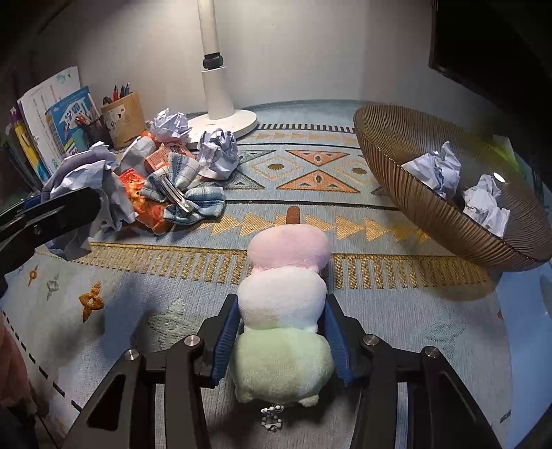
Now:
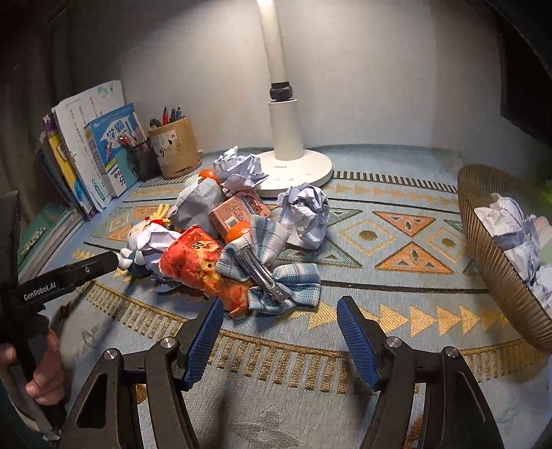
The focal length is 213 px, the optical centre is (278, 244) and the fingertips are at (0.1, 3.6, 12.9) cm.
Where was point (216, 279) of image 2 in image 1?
[141, 203]
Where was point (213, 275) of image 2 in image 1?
[139, 200]
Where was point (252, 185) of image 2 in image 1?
[178, 137]
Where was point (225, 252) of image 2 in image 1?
[147, 180]
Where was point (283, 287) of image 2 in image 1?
[191, 203]
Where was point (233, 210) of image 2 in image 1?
[162, 157]
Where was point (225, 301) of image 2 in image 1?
[149, 219]
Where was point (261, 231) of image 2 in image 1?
[177, 164]
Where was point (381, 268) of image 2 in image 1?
[282, 188]
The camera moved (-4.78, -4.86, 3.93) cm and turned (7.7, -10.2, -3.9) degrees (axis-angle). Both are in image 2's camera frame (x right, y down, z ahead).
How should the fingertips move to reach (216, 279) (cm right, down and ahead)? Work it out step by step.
Same point in image 1: (141, 203)
Lens distortion: too large to triangulate
Depth by eye ≈ 15.2 cm
Right of the camera ≈ -4.6 cm
Down from the camera ≈ 2.6 cm
From the fingertips = (right, down, depth) - fingertips = (-4.6, 2.6, 15.2) - (0.1, 3.6, 12.9) = (-4.7, -1.0, 2.3) cm
Is that point where the fingertips would close? no
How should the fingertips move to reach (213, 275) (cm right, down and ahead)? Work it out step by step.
Same point in image 1: (139, 200)
Lens distortion: too large to triangulate
Depth by eye ≈ 15.2 cm
Right of the camera ≈ -4.9 cm
Down from the camera ≈ 2.3 cm
From the fingertips = (right, down, depth) - fingertips = (-4.9, 2.3, 15.2) - (0.1, 3.6, 12.9) = (-5.0, -1.3, 2.3) cm
Is that point where the fingertips would close? no
